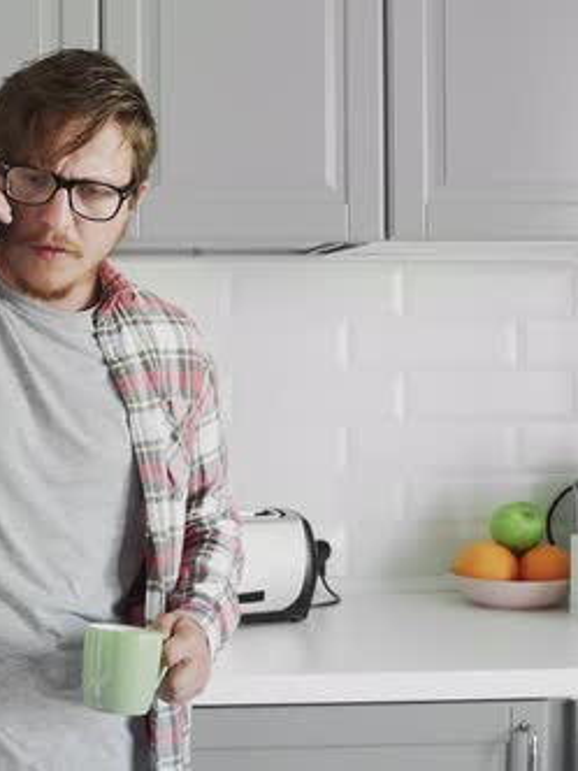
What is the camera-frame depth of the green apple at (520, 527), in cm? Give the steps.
Opposite edges: (489, 527), (545, 527)
Actual span across the line of sight ≈ 10.0 cm
Apparent span = 545 - 489 = 56 px
Focal length ≈ 1460 px
Depth = focal length · actual span / apparent span = 1460 · 10.0 / 56 = 260.7 cm
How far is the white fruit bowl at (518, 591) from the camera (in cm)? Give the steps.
Opposite edges: (458, 590), (568, 592)
Actual span across the line of sight ≈ 19.0 cm
Apparent span = √((568 - 458)² + (592 - 590)²) = 110 px
Depth = focal length · actual span / apparent span = 1460 · 19.0 / 110 = 252.2 cm
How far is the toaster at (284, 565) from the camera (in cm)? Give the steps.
Opposite edges: (281, 507), (281, 622)
Actual span across the line of sight ≈ 18.5 cm
Apparent span = 622 - 507 = 115 px
Depth = focal length · actual span / apparent span = 1460 · 18.5 / 115 = 234.9 cm
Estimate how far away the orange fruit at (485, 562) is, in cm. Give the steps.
Opposite edges: (452, 561), (518, 564)
Actual span across the line of sight ≈ 11.4 cm
Apparent span = √((518 - 452)² + (564 - 561)²) = 66 px
Depth = focal length · actual span / apparent span = 1460 · 11.4 / 66 = 252.2 cm
